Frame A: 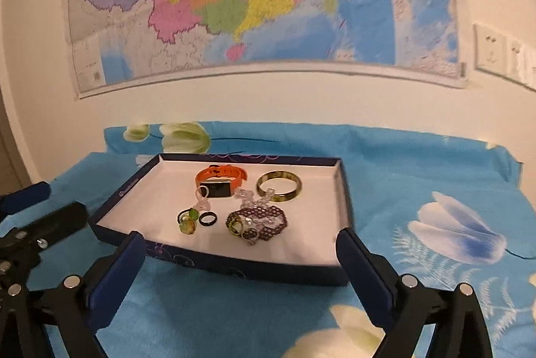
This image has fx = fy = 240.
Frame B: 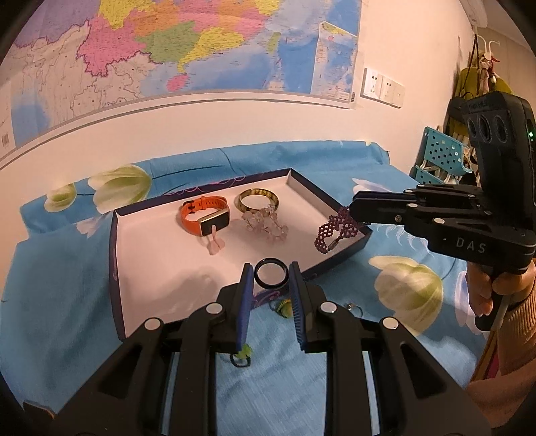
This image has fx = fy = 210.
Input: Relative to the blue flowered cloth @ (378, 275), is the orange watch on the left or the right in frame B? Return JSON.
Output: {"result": "left"}
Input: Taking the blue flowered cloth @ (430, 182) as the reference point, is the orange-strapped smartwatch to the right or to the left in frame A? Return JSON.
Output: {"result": "left"}
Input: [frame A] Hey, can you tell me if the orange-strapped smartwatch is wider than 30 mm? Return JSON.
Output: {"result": true}
